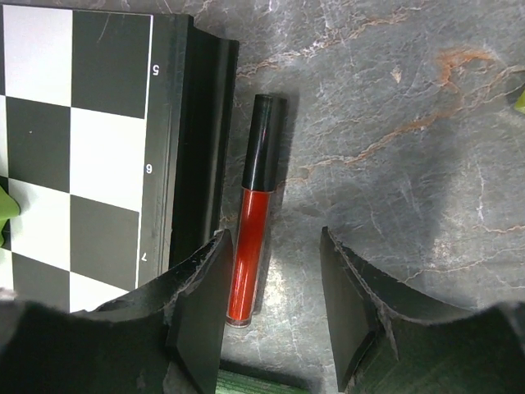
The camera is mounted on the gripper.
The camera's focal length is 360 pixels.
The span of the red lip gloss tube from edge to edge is 1.1 cm.
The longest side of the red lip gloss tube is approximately 10.3 cm.
